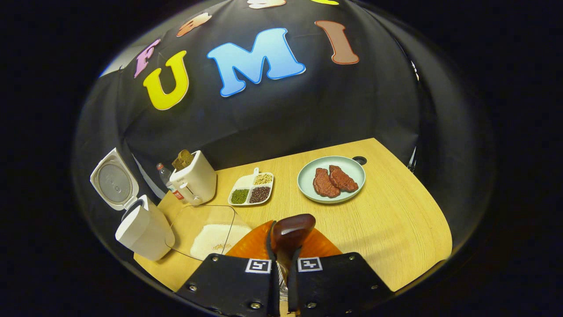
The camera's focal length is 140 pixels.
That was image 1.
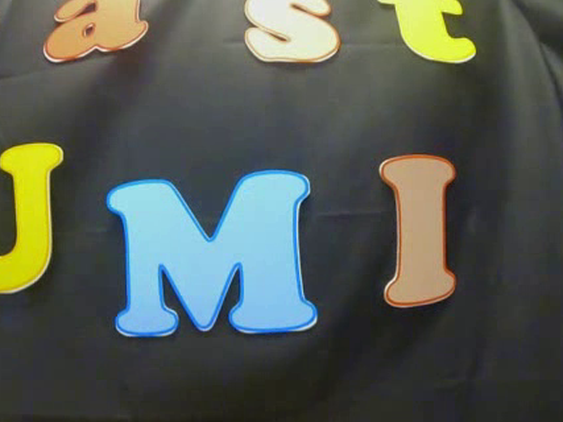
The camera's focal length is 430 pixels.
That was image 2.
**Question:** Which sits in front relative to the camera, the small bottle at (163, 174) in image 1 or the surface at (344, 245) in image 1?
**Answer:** The surface at (344, 245) in image 1 is closer to the camera.

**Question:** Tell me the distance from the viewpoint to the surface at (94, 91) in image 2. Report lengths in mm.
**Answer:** Depth: 711 mm.

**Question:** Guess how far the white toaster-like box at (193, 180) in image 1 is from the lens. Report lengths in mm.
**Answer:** I'd estimate 382 mm.

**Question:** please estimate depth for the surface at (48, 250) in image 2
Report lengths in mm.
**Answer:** I'd estimate 618 mm.

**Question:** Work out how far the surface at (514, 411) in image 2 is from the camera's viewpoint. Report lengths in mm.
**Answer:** Maybe 609 mm.

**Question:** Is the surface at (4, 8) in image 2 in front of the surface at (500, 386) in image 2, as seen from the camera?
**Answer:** no

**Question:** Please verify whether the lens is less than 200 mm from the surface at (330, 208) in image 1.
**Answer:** no

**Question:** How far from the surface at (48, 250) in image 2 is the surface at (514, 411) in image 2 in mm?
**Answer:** I'd say 890 mm.

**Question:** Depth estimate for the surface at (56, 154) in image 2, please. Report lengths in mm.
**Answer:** The camera is 663 mm from the surface at (56, 154) in image 2.

